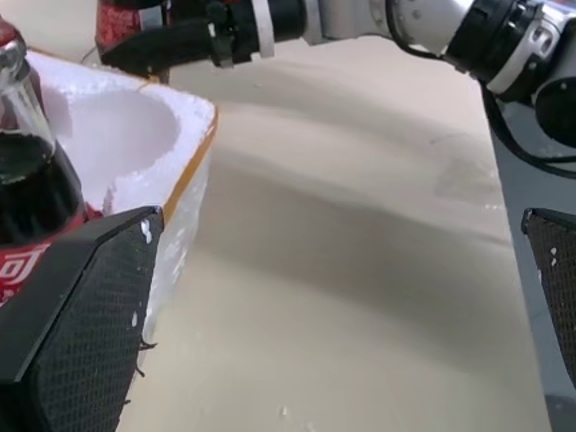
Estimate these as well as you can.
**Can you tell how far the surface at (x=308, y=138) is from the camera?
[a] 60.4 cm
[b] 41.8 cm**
b

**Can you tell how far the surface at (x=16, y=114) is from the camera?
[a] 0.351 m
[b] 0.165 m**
b

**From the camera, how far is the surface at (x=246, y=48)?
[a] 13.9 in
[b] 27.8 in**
a

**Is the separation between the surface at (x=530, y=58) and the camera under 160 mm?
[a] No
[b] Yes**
a

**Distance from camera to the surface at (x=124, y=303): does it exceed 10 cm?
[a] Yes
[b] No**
b

